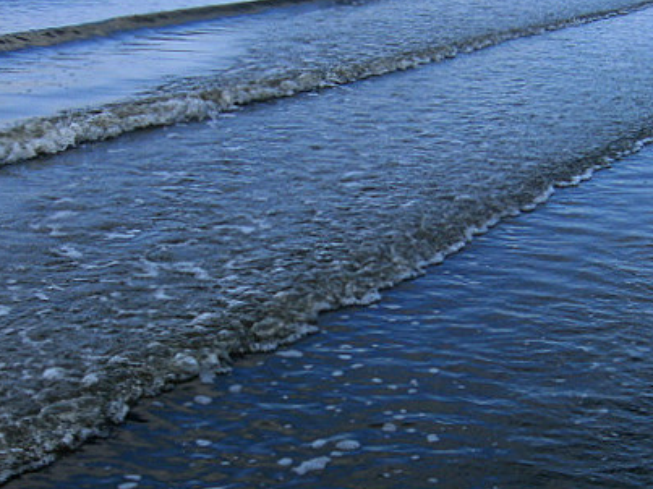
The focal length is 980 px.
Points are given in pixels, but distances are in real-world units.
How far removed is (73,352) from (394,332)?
6.01ft

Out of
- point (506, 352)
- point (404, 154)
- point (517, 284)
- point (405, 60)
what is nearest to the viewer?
point (506, 352)

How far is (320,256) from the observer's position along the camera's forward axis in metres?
6.92

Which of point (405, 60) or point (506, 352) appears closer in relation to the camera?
point (506, 352)

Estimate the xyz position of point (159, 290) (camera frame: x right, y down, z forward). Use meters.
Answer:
(-1.07, 0.30, 6.40)

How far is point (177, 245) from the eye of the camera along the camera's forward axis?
7235mm

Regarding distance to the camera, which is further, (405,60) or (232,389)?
(405,60)

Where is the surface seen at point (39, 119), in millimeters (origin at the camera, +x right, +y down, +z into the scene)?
(-3097, -1341, 11000)

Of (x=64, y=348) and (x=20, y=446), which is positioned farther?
(x=64, y=348)

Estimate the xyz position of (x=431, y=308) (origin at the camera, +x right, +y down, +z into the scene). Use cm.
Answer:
(66, 40, 614)

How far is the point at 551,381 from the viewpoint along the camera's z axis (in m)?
5.05

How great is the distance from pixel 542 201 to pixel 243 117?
4434 mm

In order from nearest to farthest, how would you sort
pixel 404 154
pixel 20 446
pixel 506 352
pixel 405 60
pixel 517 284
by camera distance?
pixel 20 446
pixel 506 352
pixel 517 284
pixel 404 154
pixel 405 60

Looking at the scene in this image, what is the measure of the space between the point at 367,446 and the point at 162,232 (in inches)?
138

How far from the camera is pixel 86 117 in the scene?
11.0m

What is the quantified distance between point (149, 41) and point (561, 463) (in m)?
14.0

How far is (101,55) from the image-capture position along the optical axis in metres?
15.7

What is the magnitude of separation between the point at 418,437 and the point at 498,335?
4.29 ft

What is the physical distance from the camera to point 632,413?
15.2ft

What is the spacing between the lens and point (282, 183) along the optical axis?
8.73m

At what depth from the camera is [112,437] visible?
4.69 metres

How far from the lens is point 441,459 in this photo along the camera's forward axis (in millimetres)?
4354

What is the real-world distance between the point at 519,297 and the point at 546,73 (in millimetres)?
7917
